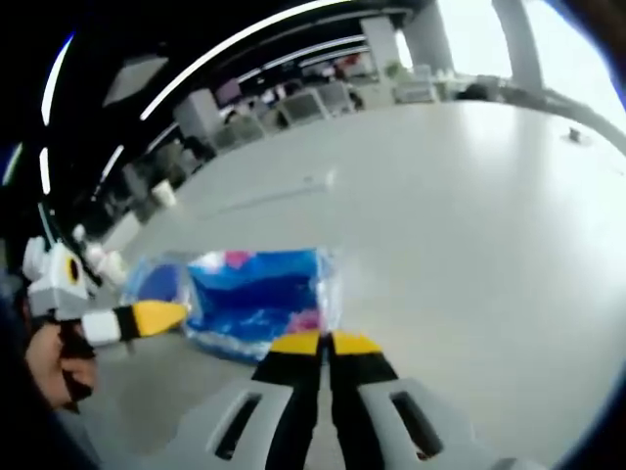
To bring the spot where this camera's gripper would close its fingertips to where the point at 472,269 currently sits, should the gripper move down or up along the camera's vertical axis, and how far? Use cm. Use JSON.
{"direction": "up", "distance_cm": 3.2}

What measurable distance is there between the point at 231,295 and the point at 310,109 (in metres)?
2.088

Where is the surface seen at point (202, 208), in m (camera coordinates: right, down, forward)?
(-0.261, -0.067, 0.402)

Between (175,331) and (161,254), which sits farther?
(161,254)

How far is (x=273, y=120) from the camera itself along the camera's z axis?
6.621ft

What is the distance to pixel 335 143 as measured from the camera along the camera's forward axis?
42.2 cm

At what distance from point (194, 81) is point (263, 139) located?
15.954ft

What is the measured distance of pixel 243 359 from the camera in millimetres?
126

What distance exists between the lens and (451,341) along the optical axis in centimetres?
9.7

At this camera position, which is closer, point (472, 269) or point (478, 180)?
point (472, 269)

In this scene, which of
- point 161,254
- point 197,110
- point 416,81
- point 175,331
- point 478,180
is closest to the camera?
point 175,331

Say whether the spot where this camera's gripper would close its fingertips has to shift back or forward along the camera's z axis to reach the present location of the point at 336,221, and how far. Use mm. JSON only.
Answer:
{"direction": "forward", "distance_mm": 88}

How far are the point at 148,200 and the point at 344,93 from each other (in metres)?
4.620

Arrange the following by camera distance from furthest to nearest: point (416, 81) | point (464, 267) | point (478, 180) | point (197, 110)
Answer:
point (197, 110), point (416, 81), point (478, 180), point (464, 267)

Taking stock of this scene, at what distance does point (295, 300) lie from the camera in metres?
0.142

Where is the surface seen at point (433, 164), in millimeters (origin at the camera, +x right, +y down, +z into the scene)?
(156, -104, 247)

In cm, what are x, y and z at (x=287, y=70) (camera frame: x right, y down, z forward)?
(-50.3, -244.4, 228.2)

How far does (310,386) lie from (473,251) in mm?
153

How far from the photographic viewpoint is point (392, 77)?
82.00 inches

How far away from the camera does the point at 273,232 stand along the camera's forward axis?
0.238m

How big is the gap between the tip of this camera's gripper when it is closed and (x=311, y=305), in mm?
23

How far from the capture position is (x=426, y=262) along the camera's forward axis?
14.5 centimetres

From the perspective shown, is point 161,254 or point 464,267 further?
point 161,254

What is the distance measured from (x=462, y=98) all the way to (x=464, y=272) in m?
2.392

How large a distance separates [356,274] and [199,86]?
5.617 meters

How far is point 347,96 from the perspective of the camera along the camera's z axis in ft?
7.186

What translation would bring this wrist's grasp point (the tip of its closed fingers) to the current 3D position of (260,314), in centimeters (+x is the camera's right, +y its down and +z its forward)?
(-5.8, 0.3, 2.0)
